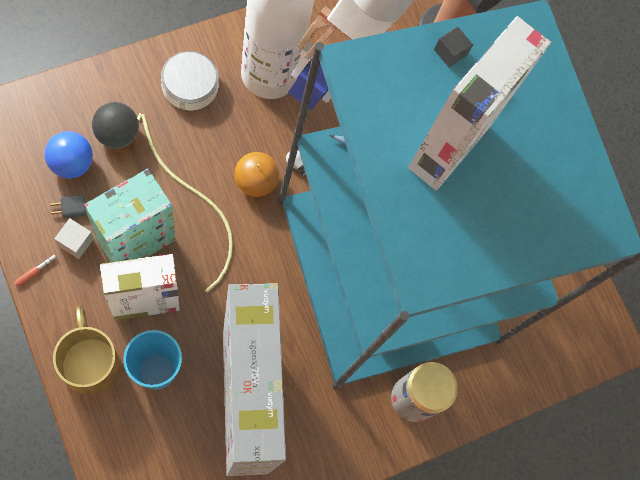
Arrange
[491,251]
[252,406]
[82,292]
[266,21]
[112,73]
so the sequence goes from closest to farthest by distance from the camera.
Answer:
[491,251] → [252,406] → [266,21] → [82,292] → [112,73]

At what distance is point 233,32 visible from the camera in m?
1.474

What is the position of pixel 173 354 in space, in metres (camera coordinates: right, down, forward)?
(-0.196, 0.153, 1.268)

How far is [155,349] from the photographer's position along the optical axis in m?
1.292

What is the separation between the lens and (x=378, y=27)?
116.3 cm

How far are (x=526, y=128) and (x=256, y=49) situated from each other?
49.6 centimetres

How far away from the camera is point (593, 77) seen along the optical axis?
230.6 centimetres

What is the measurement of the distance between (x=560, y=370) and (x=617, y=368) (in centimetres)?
8.7

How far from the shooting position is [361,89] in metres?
0.940

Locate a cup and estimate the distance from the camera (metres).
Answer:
(152,359), 1.312 metres

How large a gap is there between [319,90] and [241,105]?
0.211 metres

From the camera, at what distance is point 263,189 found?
1.360 metres

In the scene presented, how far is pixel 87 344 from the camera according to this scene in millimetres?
1307

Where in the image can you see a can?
(189, 80)

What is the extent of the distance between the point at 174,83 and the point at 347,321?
433 millimetres

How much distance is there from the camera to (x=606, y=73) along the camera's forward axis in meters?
2.314

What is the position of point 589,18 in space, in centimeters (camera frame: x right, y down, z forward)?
(66.9, -55.0, 235.3)

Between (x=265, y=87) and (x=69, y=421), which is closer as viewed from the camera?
(x=69, y=421)

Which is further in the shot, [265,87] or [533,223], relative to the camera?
[265,87]
